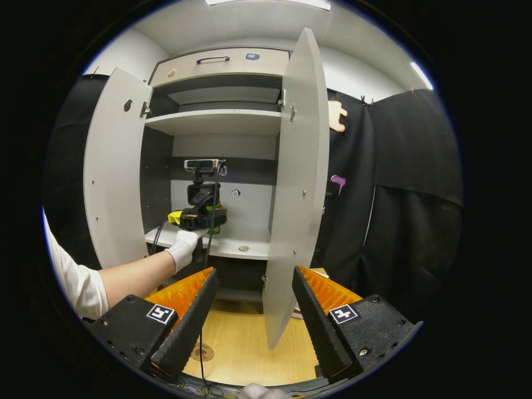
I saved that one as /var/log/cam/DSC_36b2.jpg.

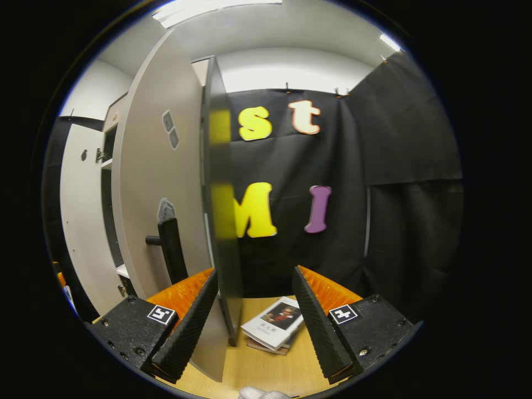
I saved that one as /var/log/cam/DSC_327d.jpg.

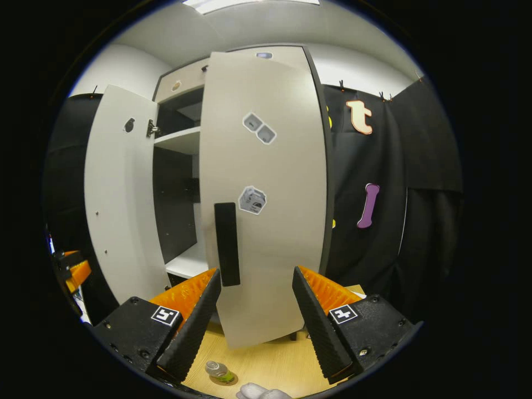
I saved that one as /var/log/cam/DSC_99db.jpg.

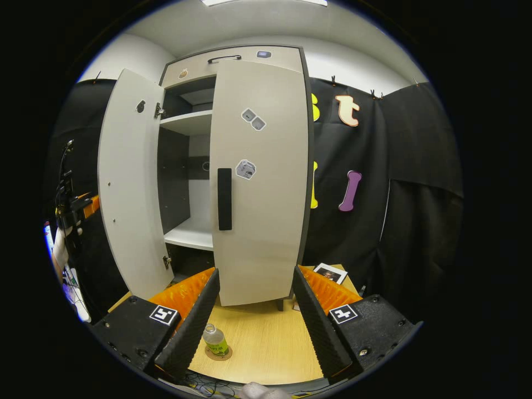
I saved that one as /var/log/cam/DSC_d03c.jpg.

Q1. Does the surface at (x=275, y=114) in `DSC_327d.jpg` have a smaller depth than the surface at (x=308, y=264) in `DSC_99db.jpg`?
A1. Nope.

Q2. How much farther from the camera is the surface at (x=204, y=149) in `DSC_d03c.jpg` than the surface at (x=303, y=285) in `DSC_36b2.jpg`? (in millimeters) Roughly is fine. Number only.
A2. 635

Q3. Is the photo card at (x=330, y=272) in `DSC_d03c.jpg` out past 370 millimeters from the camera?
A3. Yep.

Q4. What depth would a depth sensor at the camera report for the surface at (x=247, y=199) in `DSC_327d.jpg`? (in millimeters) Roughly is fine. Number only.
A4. 899

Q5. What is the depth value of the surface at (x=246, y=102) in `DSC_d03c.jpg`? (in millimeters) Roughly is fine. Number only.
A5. 349

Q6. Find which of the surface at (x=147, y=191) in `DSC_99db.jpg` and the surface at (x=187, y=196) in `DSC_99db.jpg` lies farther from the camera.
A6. surface at (x=187, y=196) in `DSC_99db.jpg`

